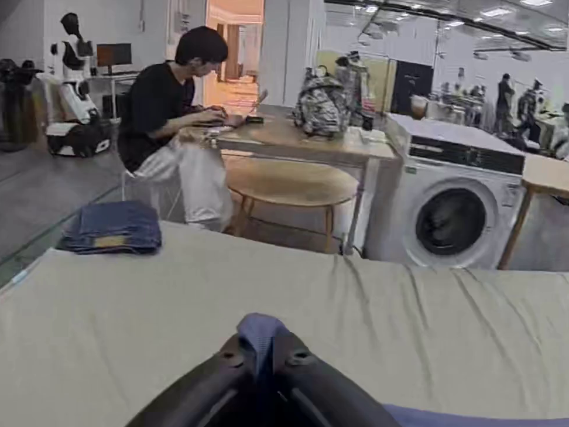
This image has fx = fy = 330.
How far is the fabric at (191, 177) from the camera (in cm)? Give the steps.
Actual size ≈ 46.6 cm
Edge pixels: (159, 150), (232, 211)
Apparent size = √((232 − 159)² + (211 − 150)²) = 95 px
Depth = focal length × actual size / apparent size = 330 × 46.6 / 95 = 161.9 cm
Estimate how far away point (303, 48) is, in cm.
574.1
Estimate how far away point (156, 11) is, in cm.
523.5
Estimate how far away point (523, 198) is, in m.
1.287
